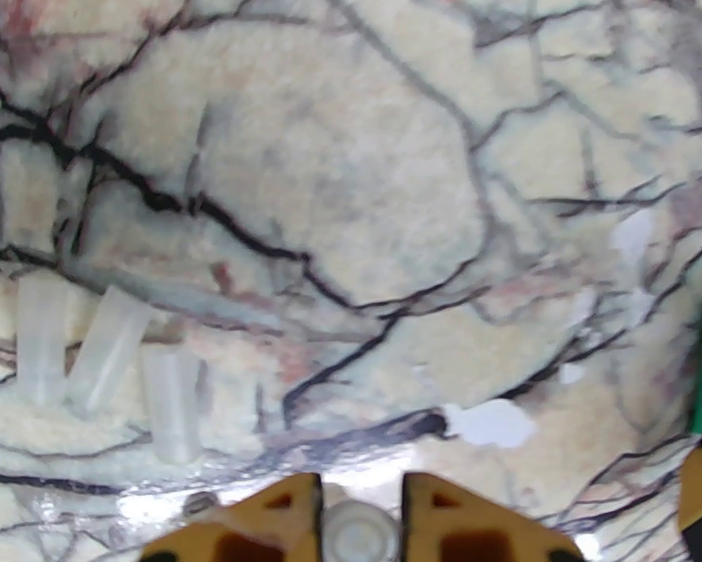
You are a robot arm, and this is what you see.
> I'd like the distance from the camera to the cap at (360, 543). (Unit: mm)
I'd estimate 77 millimetres.
> What's the camera's distance to the spot at (9, 353), in mm?
Roughly 136 millimetres from the viewpoint.
> From the cap at (360, 543), how far is the spot at (242, 366), in mm?
Around 96 millimetres, point to point.
